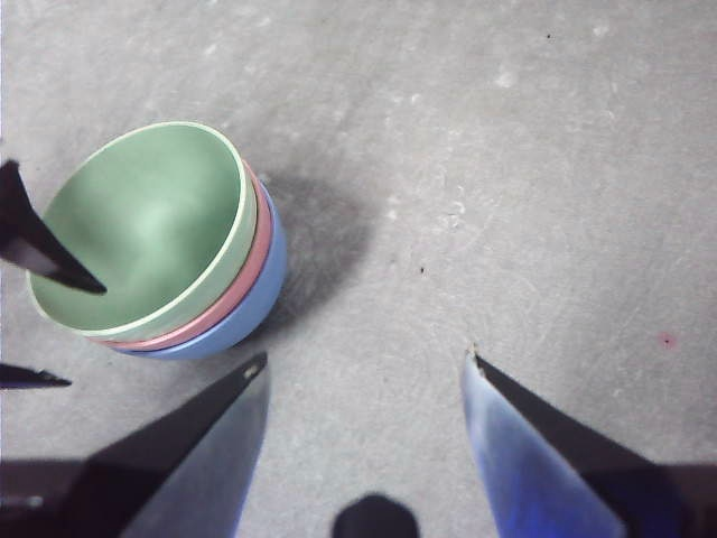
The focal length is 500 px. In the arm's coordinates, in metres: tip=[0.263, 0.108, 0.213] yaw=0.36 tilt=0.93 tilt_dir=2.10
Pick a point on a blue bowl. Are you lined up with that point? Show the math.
Blue bowl: at (250, 313)
Where the gripper would land if lowered straight down: (438, 480)
Gap right in the picture ≈ -0.108 m
Gap up in the picture ≈ 0.093 m
Picture right, in the arm's axes = (cos(yaw), sin(yaw)) = (cos(0.36), sin(0.36)) = (0.936, 0.352)
Picture up, in the arm's axes = (-sin(yaw), cos(yaw)) = (-0.352, 0.936)
Move = gap right × picture right + gap up × picture up = -0.108 × (0.936, 0.352) + 0.093 × (-0.352, 0.936) = (-0.134, 0.049) m
New position = tip + move = (0.263, 0.108) + (-0.134, 0.049) = (0.129, 0.157) m
Length of the move = √((-0.134)² + 0.049²) = 0.143 m
Lined up (within 0.02 m)? 0.143 ≥ 0.02, so no
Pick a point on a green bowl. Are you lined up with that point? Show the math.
Green bowl: at (155, 213)
Where the gripper would land if lowered straight down: (438, 480)
Gap right in the picture ≈ -0.194 m
Gap up in the picture ≈ 0.182 m
Picture right, in the arm's axes = (cos(yaw), sin(yaw)) = (cos(0.36), sin(0.36)) = (0.936, 0.352)
Picture up, in the arm's axes = (-sin(yaw), cos(yaw)) = (-0.352, 0.936)
Move = gap right × picture right + gap up × picture up = -0.194 × (0.936, 0.352) + 0.182 × (-0.352, 0.936) = (-0.246, 0.102) m
New position = tip + move = (0.263, 0.108) + (-0.246, 0.102) = (0.017, 0.210) m
Length of the move = √((-0.246)² + 0.102²) = 0.266 m
Lined up (within 0.02 m)? 0.266 ≥ 0.02, so no
